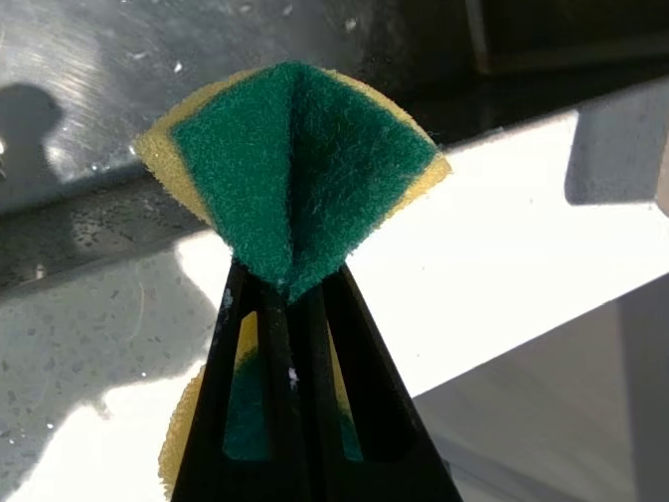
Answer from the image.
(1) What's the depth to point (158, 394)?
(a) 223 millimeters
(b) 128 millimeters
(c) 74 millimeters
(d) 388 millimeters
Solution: a
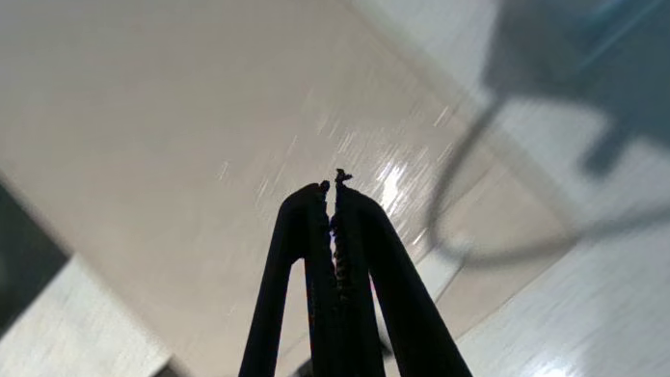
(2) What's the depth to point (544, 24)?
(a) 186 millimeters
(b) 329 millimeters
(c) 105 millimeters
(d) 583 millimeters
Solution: b
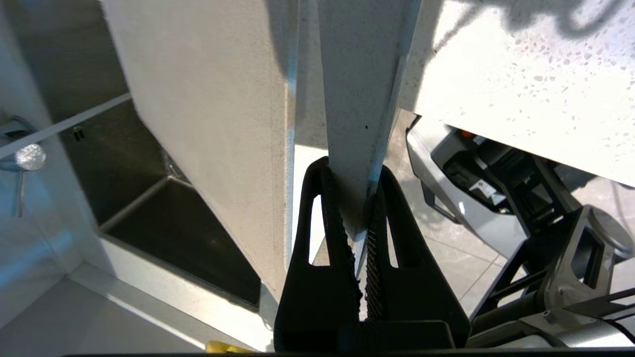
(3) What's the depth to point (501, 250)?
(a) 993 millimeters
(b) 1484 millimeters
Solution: a
